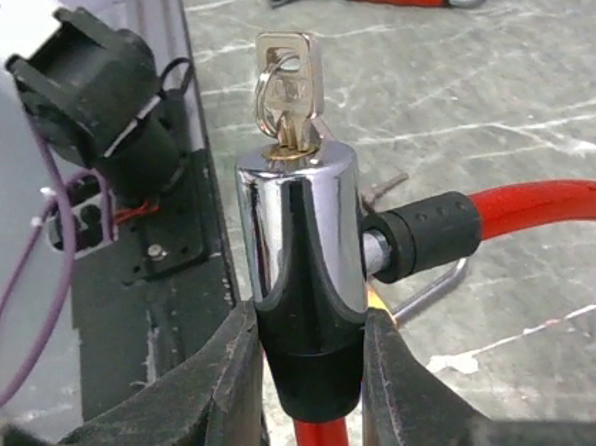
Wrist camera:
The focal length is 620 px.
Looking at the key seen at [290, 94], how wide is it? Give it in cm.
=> 1.3cm
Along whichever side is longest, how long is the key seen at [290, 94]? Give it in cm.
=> 2.2cm
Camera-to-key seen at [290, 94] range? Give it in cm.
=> 11.7cm
